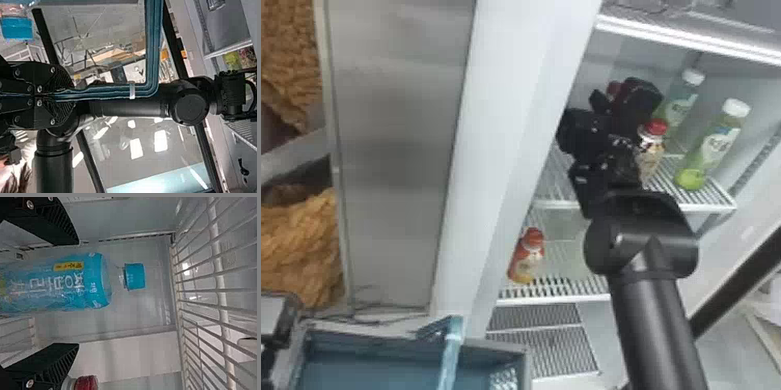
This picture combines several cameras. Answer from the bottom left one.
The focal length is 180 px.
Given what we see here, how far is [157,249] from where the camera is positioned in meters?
0.345

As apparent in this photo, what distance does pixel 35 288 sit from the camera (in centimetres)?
17.9

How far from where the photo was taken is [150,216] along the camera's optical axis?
25.2 centimetres

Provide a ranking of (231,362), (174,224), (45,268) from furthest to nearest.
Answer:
(174,224)
(45,268)
(231,362)

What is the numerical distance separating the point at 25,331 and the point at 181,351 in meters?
0.293

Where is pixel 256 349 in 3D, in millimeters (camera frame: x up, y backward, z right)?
(-113, -330, 259)

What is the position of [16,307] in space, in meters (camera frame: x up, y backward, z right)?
(-0.014, -0.187, -0.114)

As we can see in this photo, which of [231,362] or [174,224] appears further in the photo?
[174,224]

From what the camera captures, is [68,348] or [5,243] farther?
[5,243]

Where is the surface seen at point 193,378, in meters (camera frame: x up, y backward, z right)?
(-0.147, -0.290, 0.112)

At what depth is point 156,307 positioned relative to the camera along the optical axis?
355mm

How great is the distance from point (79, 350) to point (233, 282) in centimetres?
33.9

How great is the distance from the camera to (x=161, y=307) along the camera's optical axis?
0.355m

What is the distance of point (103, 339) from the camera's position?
1.160 feet

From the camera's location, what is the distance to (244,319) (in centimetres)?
33.8

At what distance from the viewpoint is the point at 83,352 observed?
0.350m

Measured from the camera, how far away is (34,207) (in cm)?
12.0

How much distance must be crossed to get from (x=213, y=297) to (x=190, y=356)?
0.382ft

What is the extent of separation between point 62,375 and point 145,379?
0.260 m

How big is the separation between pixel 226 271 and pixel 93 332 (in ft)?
0.928

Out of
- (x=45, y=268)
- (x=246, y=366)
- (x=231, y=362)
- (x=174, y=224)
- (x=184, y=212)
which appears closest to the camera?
(x=231, y=362)

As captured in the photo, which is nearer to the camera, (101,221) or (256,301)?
(101,221)

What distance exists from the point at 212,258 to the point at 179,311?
0.173 metres
